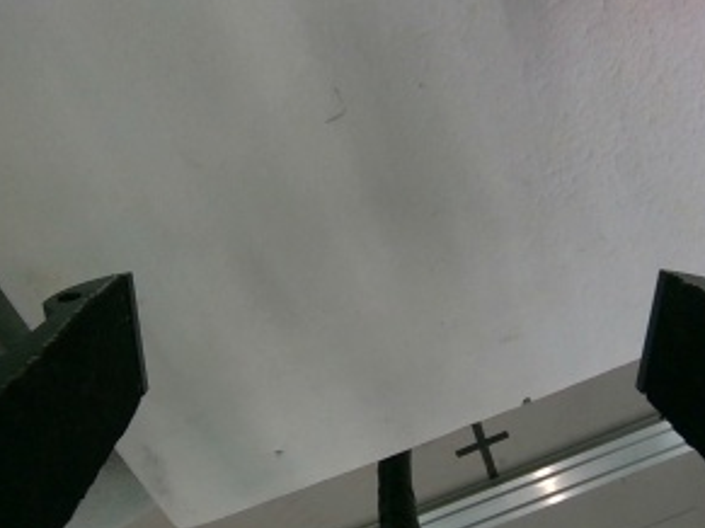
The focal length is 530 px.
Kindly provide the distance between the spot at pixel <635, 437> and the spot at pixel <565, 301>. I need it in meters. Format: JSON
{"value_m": 0.882}
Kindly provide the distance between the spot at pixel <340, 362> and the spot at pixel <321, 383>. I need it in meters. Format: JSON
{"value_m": 0.009}
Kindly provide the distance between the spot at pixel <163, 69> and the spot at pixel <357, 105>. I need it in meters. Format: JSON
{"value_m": 0.048}
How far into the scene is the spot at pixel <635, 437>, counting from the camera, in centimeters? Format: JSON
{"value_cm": 89.0}
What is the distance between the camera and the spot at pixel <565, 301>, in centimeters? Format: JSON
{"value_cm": 16.1}
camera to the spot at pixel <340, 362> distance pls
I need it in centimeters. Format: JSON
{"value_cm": 15.7}
